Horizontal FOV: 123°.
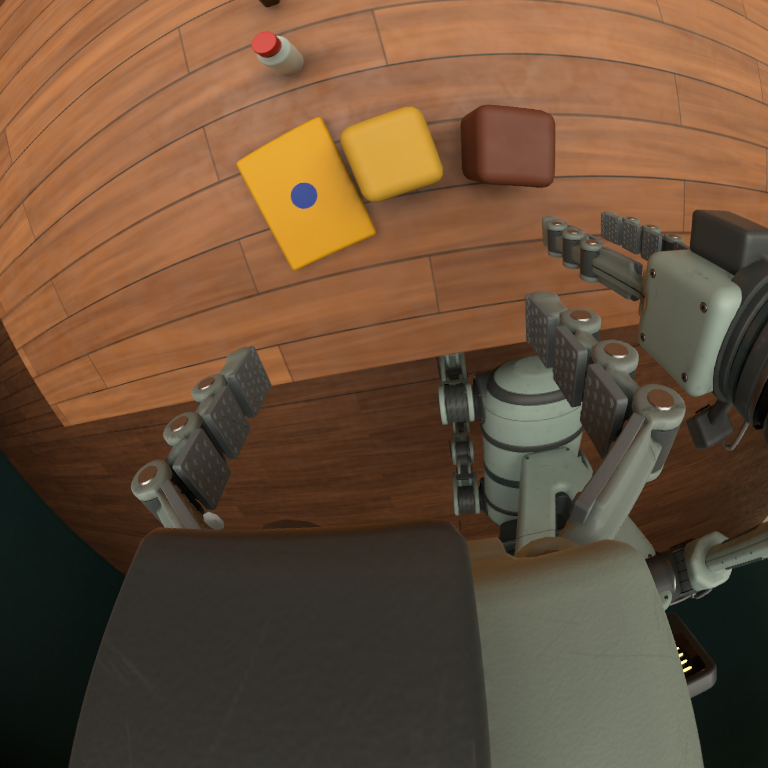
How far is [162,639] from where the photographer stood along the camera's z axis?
18 mm

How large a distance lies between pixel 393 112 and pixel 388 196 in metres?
0.091

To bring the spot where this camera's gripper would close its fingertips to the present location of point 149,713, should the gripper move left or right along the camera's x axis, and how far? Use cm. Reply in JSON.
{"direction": "left", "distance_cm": 1.8}

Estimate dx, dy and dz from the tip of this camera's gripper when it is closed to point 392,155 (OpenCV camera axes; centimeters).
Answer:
(0.6, -20.7, 15.5)

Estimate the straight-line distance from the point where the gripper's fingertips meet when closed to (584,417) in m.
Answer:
0.083

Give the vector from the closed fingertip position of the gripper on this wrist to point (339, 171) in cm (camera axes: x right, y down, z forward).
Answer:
(-5.8, -25.0, 24.6)

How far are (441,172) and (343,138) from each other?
10.5cm

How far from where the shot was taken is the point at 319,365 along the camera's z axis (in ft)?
1.892

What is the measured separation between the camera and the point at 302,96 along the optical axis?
34.3cm

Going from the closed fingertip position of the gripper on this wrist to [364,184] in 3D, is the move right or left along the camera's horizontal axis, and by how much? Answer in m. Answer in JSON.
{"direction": "left", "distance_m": 0.022}

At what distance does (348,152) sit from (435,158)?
0.286ft

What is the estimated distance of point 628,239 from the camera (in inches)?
8.24

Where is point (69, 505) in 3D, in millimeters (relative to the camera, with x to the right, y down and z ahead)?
(-3100, 1198, 2418)

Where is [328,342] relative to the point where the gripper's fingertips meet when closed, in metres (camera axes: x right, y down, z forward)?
(-0.089, -0.047, 0.404)

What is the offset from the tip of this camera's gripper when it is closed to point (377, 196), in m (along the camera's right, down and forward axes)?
(-0.009, -0.173, 0.182)

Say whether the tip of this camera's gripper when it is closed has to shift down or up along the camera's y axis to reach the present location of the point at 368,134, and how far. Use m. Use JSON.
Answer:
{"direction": "up", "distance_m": 0.226}

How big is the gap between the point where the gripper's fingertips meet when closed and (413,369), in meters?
1.310

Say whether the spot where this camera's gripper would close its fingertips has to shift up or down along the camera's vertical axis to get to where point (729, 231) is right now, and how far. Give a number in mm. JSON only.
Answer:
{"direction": "up", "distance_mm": 44}

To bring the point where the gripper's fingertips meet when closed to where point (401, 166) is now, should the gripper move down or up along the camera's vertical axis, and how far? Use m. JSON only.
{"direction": "up", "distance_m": 0.197}

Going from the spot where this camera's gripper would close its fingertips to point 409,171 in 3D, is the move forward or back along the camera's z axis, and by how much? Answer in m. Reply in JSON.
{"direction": "forward", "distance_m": 0.164}
